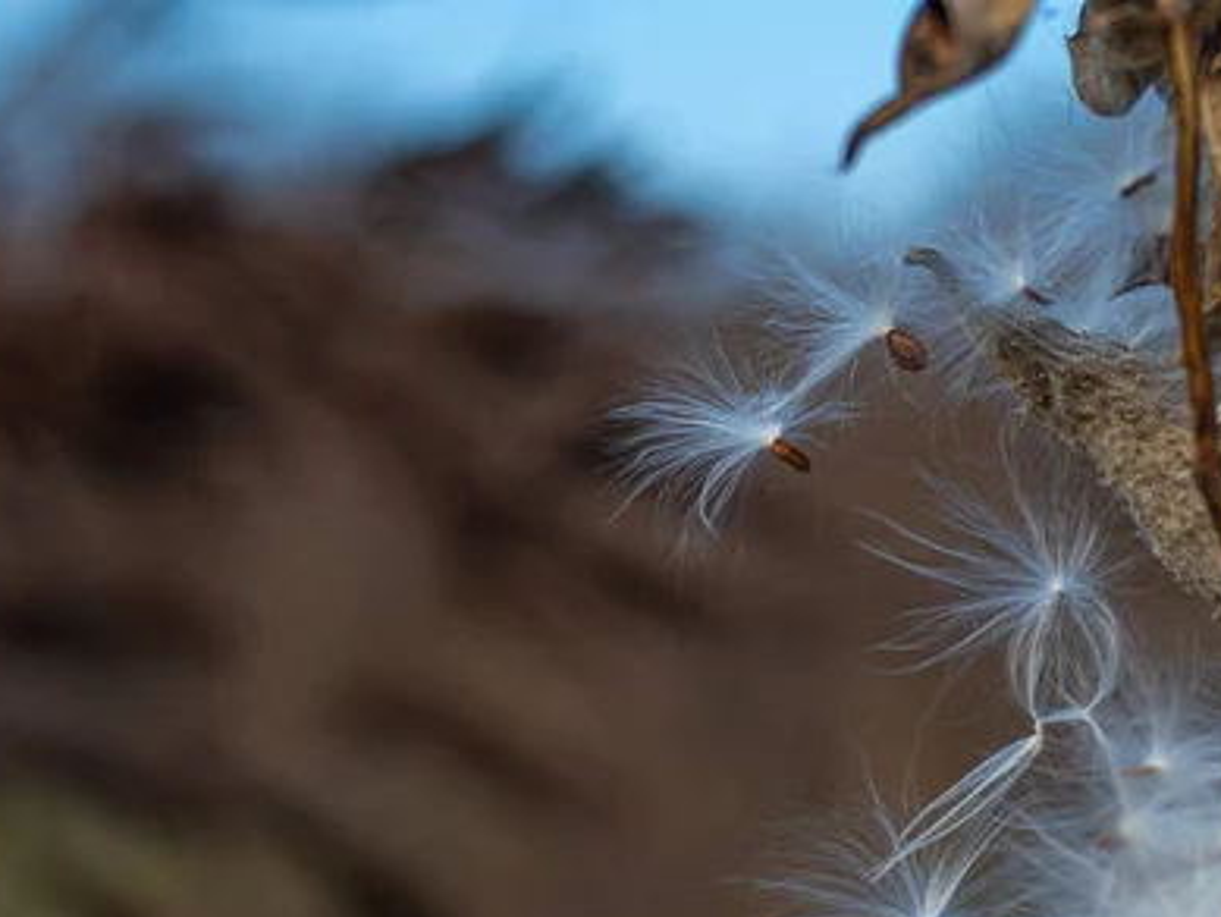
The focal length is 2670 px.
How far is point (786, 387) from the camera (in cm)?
39.0
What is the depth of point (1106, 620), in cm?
39.3
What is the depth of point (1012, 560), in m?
0.405
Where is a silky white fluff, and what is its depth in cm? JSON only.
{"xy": [1021, 582], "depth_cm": 40.1}
